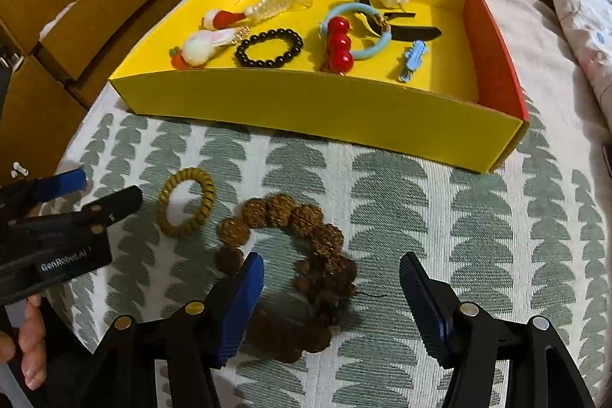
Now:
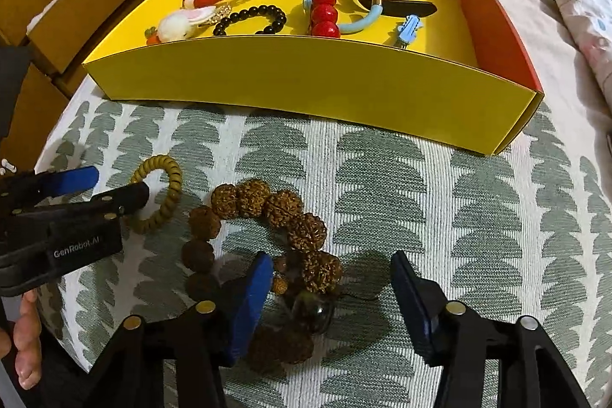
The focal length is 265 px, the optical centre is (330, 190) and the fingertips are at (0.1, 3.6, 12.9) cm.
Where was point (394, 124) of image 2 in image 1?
[401, 147]
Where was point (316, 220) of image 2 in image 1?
[335, 229]
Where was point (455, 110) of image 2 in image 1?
[452, 137]
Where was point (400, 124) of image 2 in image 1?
[406, 147]
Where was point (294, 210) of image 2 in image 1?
[316, 221]
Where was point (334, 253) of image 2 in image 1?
[350, 258]
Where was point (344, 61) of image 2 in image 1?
[359, 96]
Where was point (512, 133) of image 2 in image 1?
[503, 155]
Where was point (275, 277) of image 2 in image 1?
[299, 278]
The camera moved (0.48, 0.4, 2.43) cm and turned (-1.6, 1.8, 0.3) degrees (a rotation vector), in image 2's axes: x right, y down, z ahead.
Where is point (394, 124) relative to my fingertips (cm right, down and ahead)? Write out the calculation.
Same point in image 1: (401, 147)
Lens distortion: too large to triangulate
Depth by eye ≈ 13.9 cm
Right of the camera ≈ 3.5 cm
Down from the camera ≈ -3.6 cm
Offset = (right, down, depth) − fingertips = (3.5, -3.6, 13.9) − (0.1, 3.6, 12.9) = (3.4, -7.2, 1.0) cm
Between the fingers? no
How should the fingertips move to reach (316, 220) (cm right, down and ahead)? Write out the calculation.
Same point in image 1: (335, 229)
Lens distortion: small
Without the rotation = (335, 229) rotated by (1.6, -1.8, -0.3) degrees = (327, 221)
Disparity in x = 327 − 316 = 11 px
Pixels from centre = 327 − 330 = -3 px
Depth = (focal length × move right − pixels from centre × move ahead) ÷ disparity = (265 × 0.48 − (-3) × 2.43) ÷ 11 = (127.2 − (-7.29)) ÷ 11 = 134.49 ÷ 11 = 12.2 cm
Right of the camera = (x − centre x) × depth ÷ focal length = (316 − 330) × 12.2 ÷ 265 = -0.6 cm
Down from the camera = (y − centre y) × depth ÷ focal length = (220 − 190) × 12.2 ÷ 265 = 1.4 cm
Offset = (right, down, depth) − fingertips = (-0.6, 1.4, 12.2) − (0.1, 3.6, 12.9) = (-0.7, -2.2, -0.7) cm
Between the fingers? no
